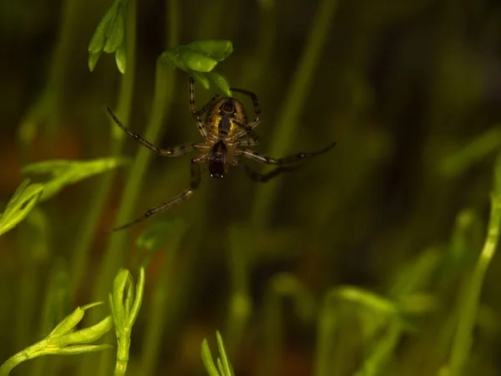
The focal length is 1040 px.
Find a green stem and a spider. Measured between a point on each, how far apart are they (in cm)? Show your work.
Green stem: at (136, 181), depth ≈ 8.7 cm
Spider: at (220, 145), depth ≈ 10.3 cm
Gap in the image plane ≈ 0.8 cm
Depth gap = 10.3 − 8.7 = 1.6 cm
Total distance = √(gap in the image plane² + depth gap²) = √(0.8² + 1.6²) = 1.8 cm
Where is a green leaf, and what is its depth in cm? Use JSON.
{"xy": [70, 171], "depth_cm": 8.6}
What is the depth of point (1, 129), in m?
0.123
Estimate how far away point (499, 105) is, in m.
0.130
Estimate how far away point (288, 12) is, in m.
0.127
